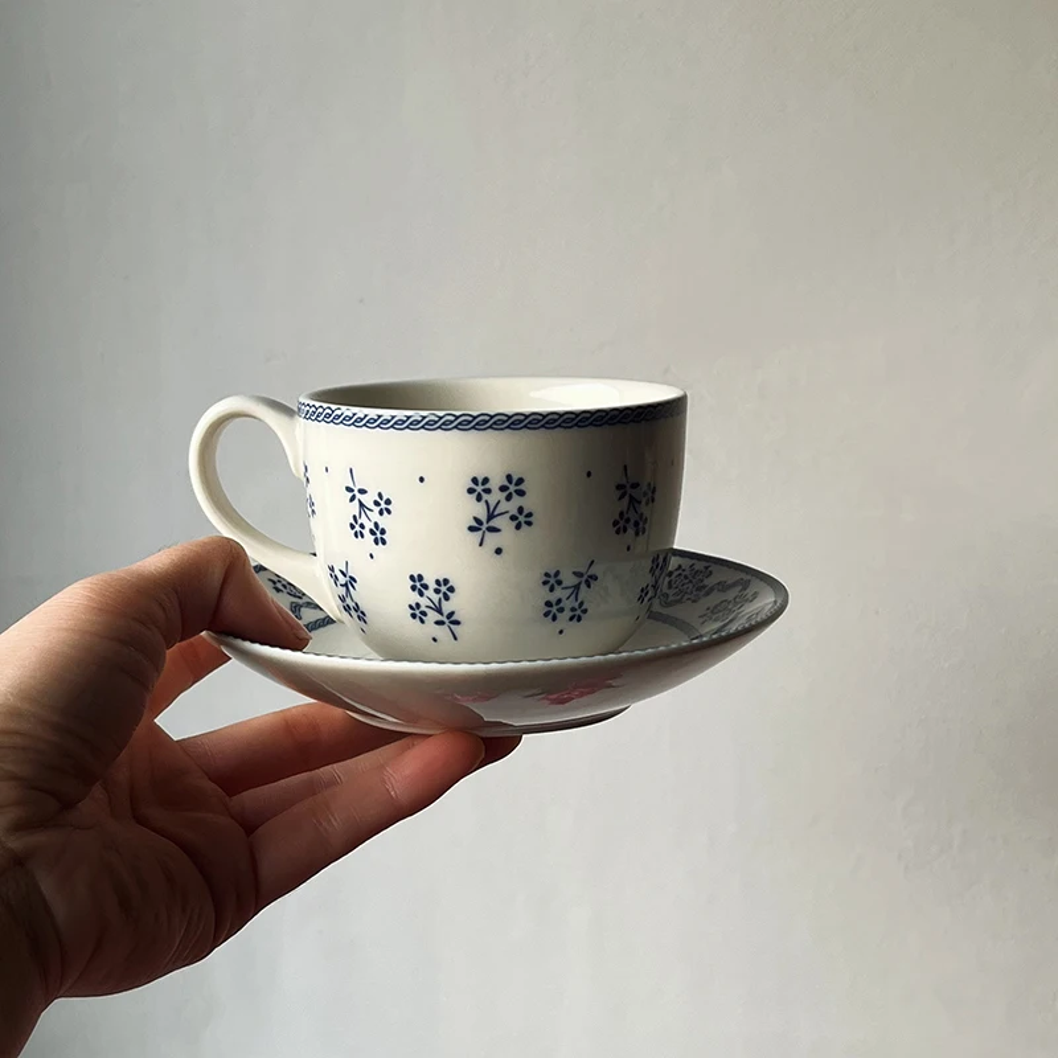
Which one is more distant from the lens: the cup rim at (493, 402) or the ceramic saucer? The cup rim
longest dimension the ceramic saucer Approximately 0.136 m
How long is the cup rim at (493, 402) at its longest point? Approximately 0.109 m
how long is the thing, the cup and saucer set Approximately 0.153 m
